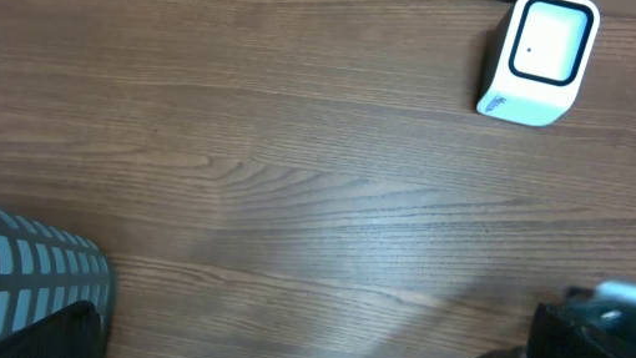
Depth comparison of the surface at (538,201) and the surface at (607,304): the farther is the surface at (538,201).
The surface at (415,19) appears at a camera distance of 51 cm.
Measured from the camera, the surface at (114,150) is 47 cm away.
